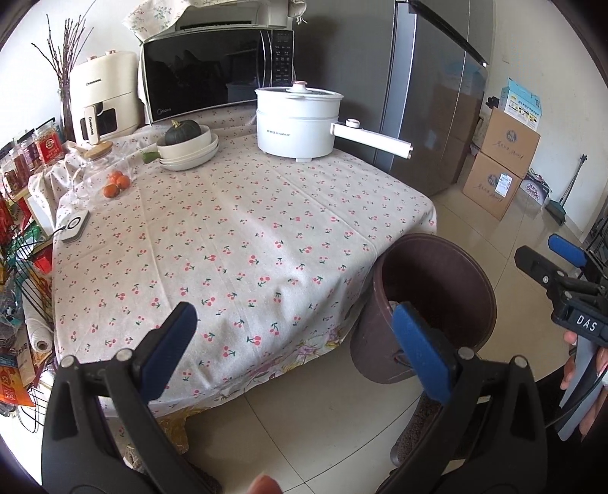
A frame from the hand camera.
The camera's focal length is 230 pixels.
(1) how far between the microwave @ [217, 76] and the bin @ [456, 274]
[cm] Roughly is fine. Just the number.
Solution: 78
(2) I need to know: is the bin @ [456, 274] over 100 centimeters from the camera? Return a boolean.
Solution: false
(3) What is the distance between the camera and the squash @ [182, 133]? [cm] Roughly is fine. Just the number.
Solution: 49
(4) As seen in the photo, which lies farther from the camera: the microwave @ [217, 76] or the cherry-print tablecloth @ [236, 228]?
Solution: microwave
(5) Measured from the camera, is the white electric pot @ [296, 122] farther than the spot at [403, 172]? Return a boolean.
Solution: false
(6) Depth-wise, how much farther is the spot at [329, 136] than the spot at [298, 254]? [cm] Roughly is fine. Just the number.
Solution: 23
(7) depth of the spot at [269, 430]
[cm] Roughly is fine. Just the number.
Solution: 38
